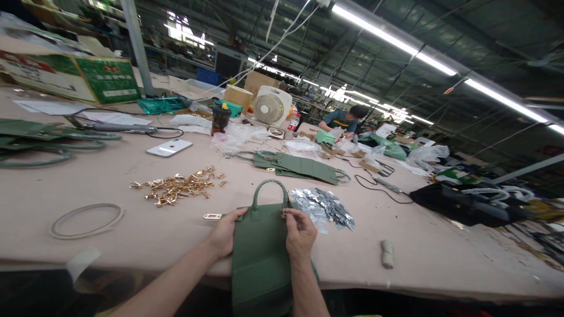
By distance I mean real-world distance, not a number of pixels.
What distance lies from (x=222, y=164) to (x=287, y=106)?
2.583 ft

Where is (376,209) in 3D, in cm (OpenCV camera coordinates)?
(44.5, 33.2, 66.7)

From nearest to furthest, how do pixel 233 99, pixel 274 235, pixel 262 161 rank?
pixel 274 235 → pixel 262 161 → pixel 233 99

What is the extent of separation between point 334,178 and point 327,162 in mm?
217

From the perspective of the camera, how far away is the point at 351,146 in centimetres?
126.2

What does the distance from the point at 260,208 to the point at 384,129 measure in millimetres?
2616

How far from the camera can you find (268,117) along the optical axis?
1138 millimetres

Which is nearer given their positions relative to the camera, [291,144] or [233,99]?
[291,144]

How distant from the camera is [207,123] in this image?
729 mm

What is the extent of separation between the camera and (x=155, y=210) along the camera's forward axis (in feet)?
1.128

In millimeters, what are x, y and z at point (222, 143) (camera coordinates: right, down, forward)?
(-301, -90, 664)

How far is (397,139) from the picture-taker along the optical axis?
233.8 centimetres

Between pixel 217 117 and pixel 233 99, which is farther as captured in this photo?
pixel 233 99

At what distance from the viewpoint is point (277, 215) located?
373 mm

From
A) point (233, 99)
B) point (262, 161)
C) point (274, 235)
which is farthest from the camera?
point (233, 99)

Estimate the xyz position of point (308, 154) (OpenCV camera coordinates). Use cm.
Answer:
(15.6, -2.4, 90.6)

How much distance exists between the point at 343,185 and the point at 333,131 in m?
0.707

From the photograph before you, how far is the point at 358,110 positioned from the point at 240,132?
1.515 m

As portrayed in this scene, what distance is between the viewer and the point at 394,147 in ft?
5.672

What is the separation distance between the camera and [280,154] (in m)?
0.756

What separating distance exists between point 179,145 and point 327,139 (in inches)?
36.55

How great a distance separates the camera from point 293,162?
0.726 metres
